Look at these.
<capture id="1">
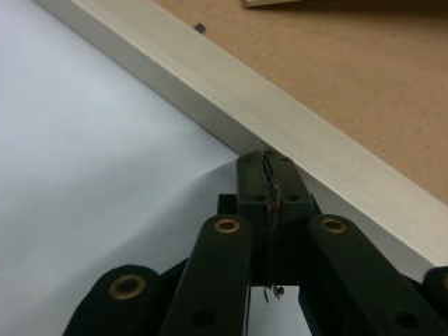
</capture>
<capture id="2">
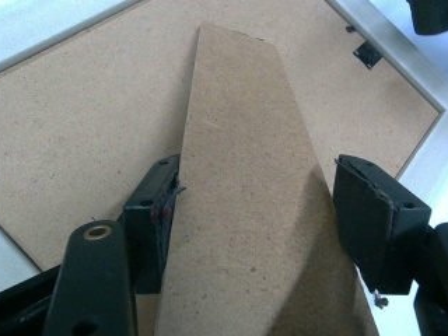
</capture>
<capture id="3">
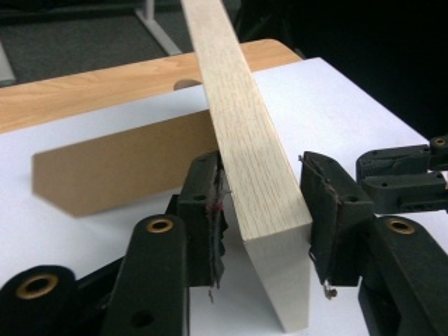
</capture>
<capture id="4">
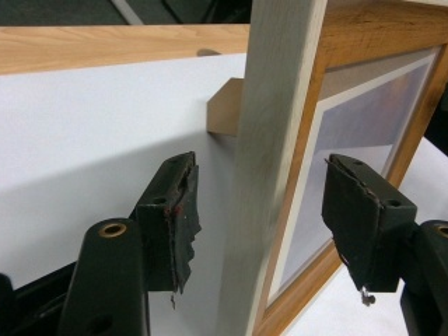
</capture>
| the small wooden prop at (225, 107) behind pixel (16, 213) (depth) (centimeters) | 10.2 |
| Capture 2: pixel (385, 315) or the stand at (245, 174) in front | stand at (245, 174) |
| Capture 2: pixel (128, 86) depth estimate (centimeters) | 14.3 |
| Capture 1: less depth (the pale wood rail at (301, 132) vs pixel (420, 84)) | pale wood rail at (301, 132) |
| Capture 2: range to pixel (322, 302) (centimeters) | 7.2 |
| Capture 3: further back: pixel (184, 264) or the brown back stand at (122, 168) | brown back stand at (122, 168) |
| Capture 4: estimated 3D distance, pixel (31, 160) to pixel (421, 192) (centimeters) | 43.3 |
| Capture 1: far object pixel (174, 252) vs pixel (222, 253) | pixel (174, 252) |
